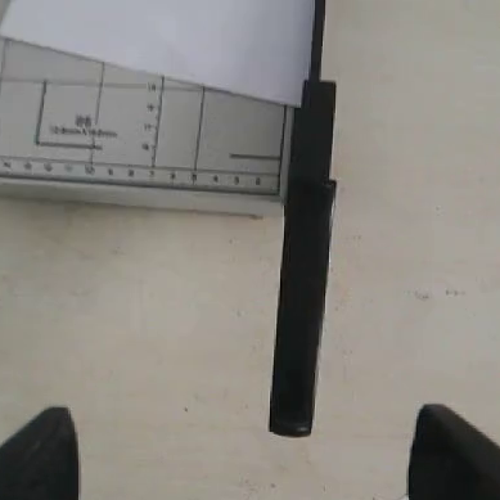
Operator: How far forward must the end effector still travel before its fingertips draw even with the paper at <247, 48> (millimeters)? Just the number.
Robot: 221
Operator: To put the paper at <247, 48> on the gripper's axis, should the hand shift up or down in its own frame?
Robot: up
